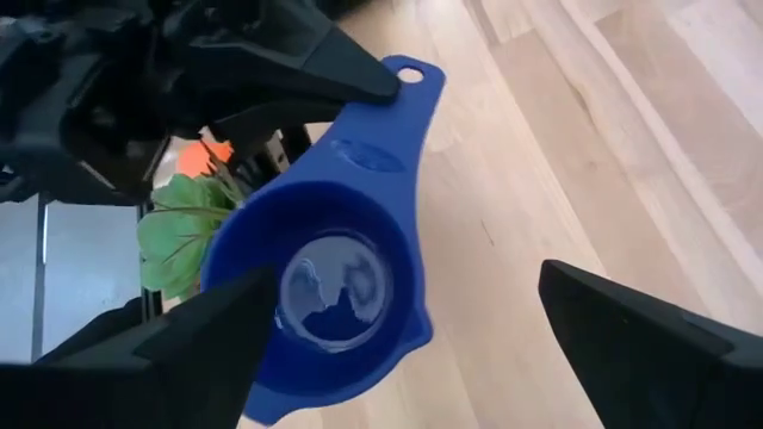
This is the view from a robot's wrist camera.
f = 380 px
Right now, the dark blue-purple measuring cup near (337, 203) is 0.045 m from the gripper tips.
